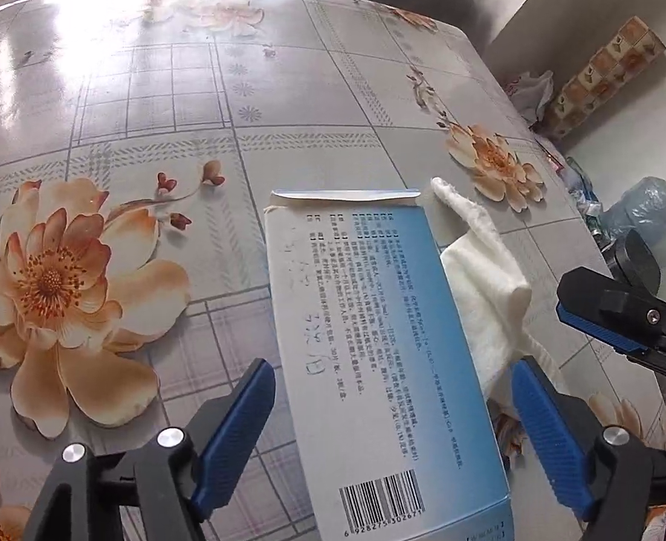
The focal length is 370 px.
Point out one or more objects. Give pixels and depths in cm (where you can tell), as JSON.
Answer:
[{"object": "large water bottle", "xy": [646, 204]}, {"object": "crumpled white cloth", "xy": [483, 295], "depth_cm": 16.7}, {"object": "flowered tablecloth", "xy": [150, 96], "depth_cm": 18.9}]

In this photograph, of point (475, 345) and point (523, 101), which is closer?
point (475, 345)

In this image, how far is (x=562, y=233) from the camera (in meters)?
0.272

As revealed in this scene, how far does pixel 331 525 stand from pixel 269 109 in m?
0.218

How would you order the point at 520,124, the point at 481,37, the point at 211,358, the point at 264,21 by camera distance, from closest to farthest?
the point at 211,358 < the point at 264,21 < the point at 520,124 < the point at 481,37

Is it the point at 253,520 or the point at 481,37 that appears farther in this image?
the point at 481,37

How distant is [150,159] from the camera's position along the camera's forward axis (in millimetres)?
169

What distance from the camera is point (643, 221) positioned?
41.74 inches

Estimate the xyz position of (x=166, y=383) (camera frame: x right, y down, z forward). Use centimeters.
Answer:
(-6.5, 4.2, 12.7)

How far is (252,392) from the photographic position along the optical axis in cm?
9.9

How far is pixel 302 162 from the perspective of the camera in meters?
0.203

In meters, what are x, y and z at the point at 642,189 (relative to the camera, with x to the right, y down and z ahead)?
(1.200, -0.327, 1.061)

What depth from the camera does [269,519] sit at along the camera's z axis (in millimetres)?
113

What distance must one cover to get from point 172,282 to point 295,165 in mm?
95

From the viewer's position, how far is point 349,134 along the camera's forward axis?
229 millimetres

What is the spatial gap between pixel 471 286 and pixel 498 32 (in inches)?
52.67

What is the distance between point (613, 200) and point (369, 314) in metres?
1.781

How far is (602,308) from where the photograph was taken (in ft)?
0.356
